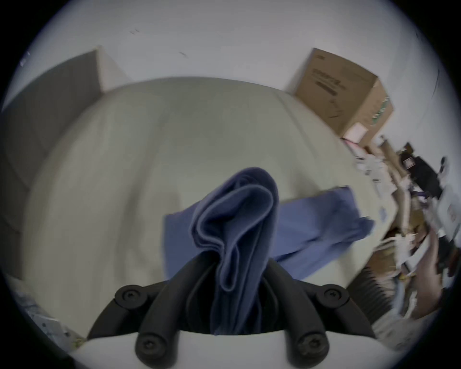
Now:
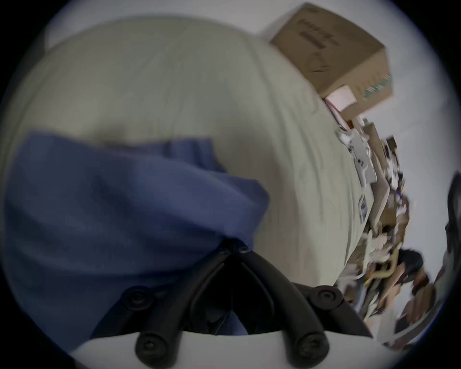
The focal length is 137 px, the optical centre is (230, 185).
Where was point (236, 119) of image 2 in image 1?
[307, 180]
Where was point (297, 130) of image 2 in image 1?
[329, 177]
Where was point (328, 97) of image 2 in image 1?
[344, 136]
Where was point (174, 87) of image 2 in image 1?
[281, 166]
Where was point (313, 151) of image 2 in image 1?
[338, 186]
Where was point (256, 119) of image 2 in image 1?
[313, 178]
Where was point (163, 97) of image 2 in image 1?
[281, 172]
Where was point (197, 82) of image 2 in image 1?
[287, 162]
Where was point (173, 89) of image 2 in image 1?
[281, 168]
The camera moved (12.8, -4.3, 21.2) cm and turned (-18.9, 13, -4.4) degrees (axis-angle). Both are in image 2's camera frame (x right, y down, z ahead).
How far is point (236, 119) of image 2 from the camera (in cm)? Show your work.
Same point in image 1: (307, 180)
Lens distortion: too large to triangulate
Depth ≈ 14.2 cm
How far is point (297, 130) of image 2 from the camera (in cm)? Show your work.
Same point in image 1: (329, 177)
Lens distortion: too large to triangulate
Depth ≈ 19.9 cm
